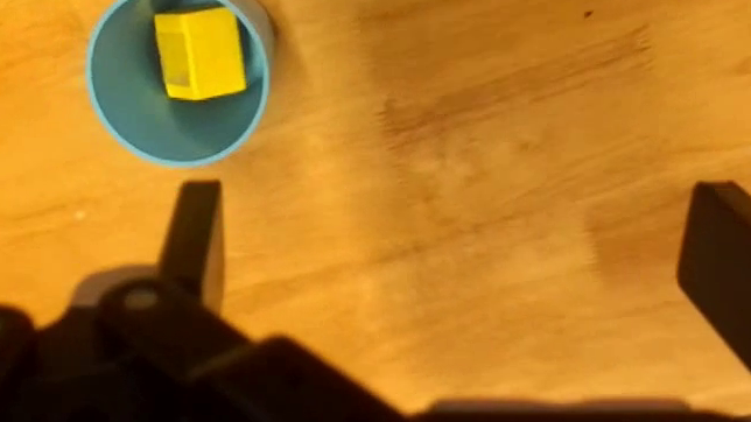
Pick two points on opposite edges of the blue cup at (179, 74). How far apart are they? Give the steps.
Actual size ≈ 8.9 cm
Endpoints: (85, 68), (269, 80)
Size in the image = √((269 - 85)² + (80 - 68)²) = 184 px
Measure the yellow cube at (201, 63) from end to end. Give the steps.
Actual size ≈ 4.5 cm
Endpoints: (194, 10), (206, 100)
Size in the image = √((206 - 194)² + (100 - 10)²) = 91 px
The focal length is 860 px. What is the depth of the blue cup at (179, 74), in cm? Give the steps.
Depth = focal length × actual size / size in the image = 860 × 8.9 / 184 = 41.6 cm
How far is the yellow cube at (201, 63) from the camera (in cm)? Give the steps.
Depth = focal length × actual size / size in the image = 860 × 4.5 / 91 = 42.5 cm
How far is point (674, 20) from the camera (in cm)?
40.0
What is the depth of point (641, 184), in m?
0.42
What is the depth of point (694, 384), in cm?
45.1
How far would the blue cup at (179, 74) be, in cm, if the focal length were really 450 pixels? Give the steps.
Depth = focal length × actual size / size in the image = 450 × 8.9 / 184 = 21.8 cm
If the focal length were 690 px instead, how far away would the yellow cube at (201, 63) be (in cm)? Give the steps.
Depth = focal length × actual size / size in the image = 690 × 4.5 / 91 = 34.1 cm
